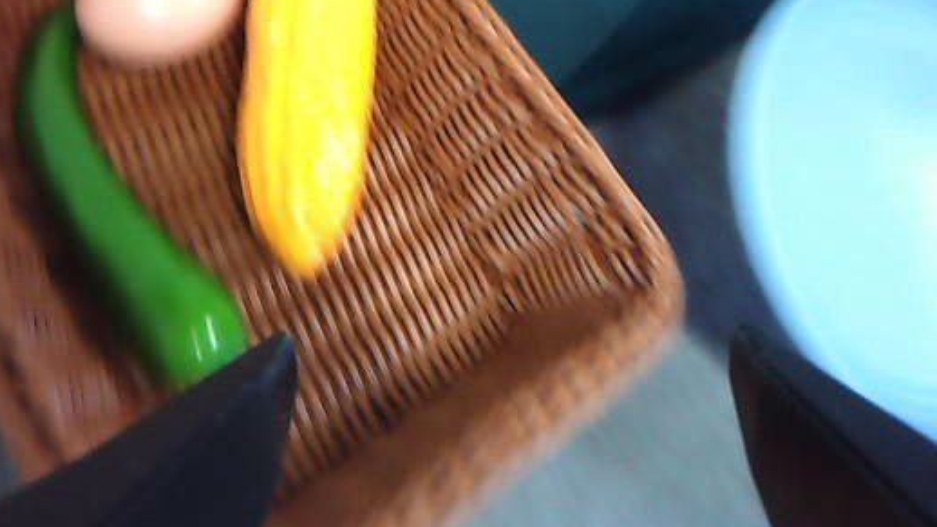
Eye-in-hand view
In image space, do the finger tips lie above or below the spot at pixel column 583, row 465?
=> The finger tips appear above the spot at pixel column 583, row 465 in the photo.
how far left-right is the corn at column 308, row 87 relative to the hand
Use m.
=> Best guess: 0.072m to the left.
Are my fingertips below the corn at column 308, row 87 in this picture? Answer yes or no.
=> Yes.
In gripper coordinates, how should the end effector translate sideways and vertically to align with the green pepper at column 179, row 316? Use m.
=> Move the gripper 0.101m to the left and 0.060m down.
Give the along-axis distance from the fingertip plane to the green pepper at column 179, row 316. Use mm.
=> Looks like 108mm.
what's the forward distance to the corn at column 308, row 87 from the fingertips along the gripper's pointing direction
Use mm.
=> About 166mm along the axis.
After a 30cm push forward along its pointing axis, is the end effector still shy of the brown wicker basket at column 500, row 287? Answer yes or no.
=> No
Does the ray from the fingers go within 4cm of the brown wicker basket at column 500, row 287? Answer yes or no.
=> No
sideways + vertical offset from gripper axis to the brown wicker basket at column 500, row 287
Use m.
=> Shift 0.007m to the left and 0.089m down.
